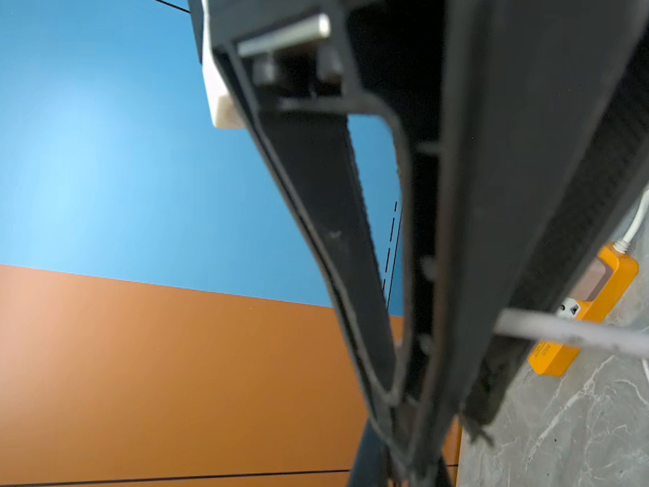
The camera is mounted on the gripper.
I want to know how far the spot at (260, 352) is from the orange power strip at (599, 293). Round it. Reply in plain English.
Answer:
Around 41 centimeters.
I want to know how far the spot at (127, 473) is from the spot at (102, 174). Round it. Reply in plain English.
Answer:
Around 32 centimeters.
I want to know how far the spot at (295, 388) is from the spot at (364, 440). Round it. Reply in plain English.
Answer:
Around 49 centimeters.
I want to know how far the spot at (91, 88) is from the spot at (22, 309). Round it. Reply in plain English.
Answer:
Around 24 centimeters.
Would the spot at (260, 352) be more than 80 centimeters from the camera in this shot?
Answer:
No
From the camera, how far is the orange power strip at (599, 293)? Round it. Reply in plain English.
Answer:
Roughly 36 centimeters.
